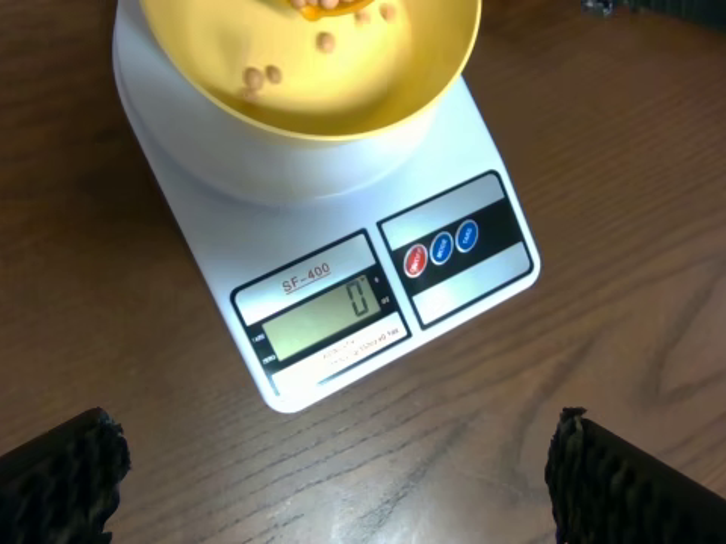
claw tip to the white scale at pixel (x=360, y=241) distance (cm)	13.9
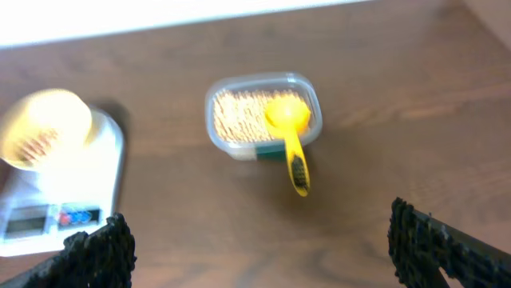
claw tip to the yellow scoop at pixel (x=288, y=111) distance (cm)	30.5
